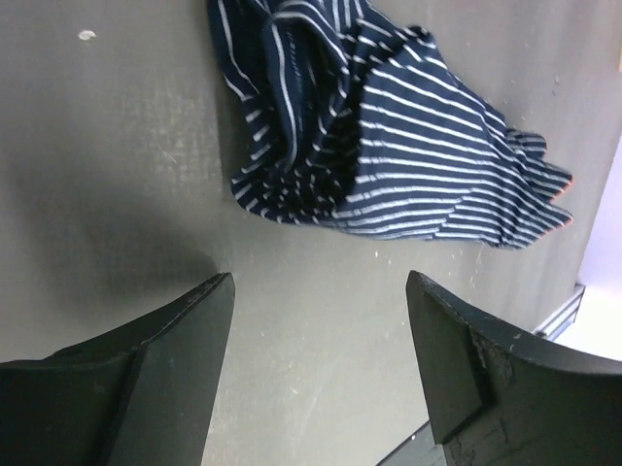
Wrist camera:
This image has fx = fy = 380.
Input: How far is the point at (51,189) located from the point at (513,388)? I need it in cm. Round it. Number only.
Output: 12
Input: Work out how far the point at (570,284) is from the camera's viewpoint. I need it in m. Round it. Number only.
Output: 0.61
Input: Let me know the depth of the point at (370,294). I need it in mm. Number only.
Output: 230
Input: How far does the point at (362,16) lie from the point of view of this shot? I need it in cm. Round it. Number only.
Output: 14
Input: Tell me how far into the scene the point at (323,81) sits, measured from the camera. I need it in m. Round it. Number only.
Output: 0.13
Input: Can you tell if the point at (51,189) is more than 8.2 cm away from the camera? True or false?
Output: True
